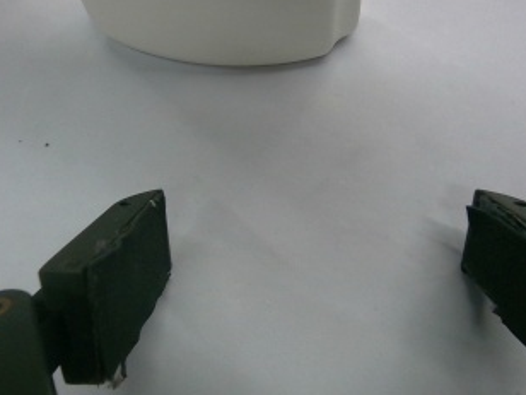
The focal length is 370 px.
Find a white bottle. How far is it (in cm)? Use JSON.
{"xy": [227, 24], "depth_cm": 11.7}
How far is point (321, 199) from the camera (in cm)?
11.1
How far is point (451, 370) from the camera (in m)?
0.090
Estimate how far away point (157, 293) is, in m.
0.089
